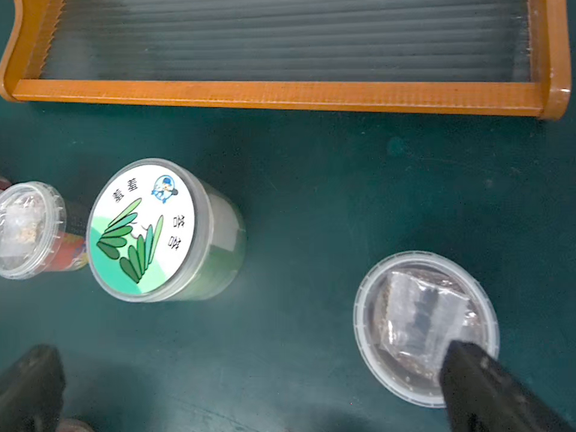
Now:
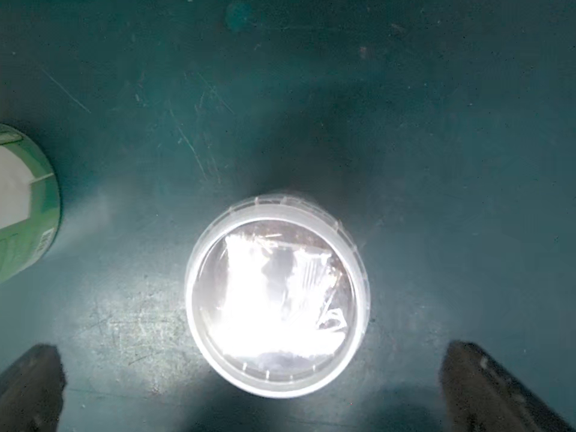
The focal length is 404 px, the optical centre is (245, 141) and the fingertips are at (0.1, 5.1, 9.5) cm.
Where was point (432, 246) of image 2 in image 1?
[550, 347]
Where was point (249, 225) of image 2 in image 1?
[407, 266]
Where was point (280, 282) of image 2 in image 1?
[427, 315]
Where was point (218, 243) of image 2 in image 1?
[384, 275]
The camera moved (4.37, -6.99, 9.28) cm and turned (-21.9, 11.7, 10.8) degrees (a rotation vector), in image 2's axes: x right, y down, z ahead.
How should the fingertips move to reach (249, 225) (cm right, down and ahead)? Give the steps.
Match in image 1: (407, 266)
Lens distortion: small
With the camera's turn undone = (407, 266) rotated by (21.9, -11.7, -10.8) degrees = (318, 83)
Shift in y = 83 - 225 = -142 px
Pixels from centre = 83 - 141 = -58 px
Depth = (focal length * move down - pixels from centre * move ahead) / shift = (404 * (-6.99) - (-58) * 9.28) / (-142) = (-2823.96 - (-538.24)) / (-142) = -2285.72 / (-142) = 16.1 cm
Right of the camera: about 0.1 cm
Down from the camera: about 3.1 cm
From the fingertips = (right, down, depth) - fingertips = (0.1, 3.1, 16.1) - (0.1, 5.1, 9.5) = (0.0, -2.0, 6.6) cm
Between the fingers? no
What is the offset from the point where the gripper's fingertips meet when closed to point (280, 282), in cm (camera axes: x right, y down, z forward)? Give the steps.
Match in image 1: (427, 315)
Lens distortion: small
With the camera's turn undone = (427, 315) rotated by (21.9, -11.7, -10.8) degrees = (338, 121)
Shift in y = 121 - 282 = -161 px
Pixels from centre = 121 - 141 = -20 px
Depth = (focal length * move down - pixels from centre * move ahead) / shift = (404 * (-6.99) - (-20) * 9.28) / (-161) = (-2823.96 - (-185.6)) / (-161) = -2638.36 / (-161) = 16.4 cm
Right of the camera: about 1.4 cm
Down from the camera: about 5.3 cm
From the fingertips = (right, down, depth) - fingertips = (1.4, 5.3, 16.4) - (0.1, 5.1, 9.5) = (1.3, 0.2, 6.9) cm
Between the fingers? no
